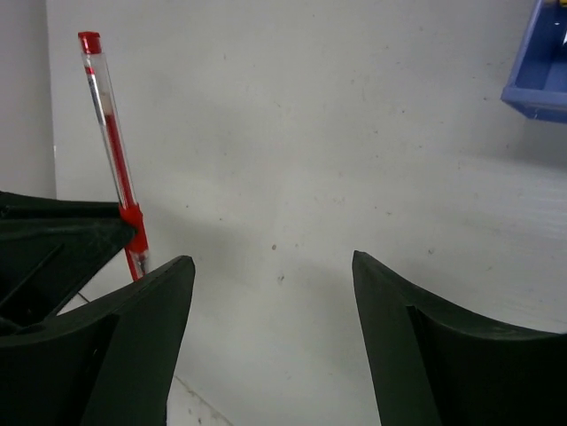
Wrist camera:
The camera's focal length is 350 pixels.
Please compare the spot at pixel (169, 23) and the spot at pixel (441, 189) and say which is nearer to the camera.
A. the spot at pixel (441, 189) B. the spot at pixel (169, 23)
Answer: A. the spot at pixel (441, 189)
What depth does the camera see the spot at pixel (466, 77) at?
A. 18.8 centimetres B. 32.5 centimetres C. 56.1 centimetres D. 10.9 centimetres
Answer: A. 18.8 centimetres
i need the depth for the spot at pixel (442, 209)
A. 14.5 centimetres B. 20.4 centimetres
Answer: B. 20.4 centimetres
Is the spot at pixel (235, 264) or is the spot at pixel (129, 330) the farther one from the camera?
A. the spot at pixel (129, 330) B. the spot at pixel (235, 264)
Answer: B. the spot at pixel (235, 264)
How far is the spot at pixel (426, 131) from me, looking through this camera?
A. 29.5 centimetres B. 20.4 centimetres
Answer: B. 20.4 centimetres
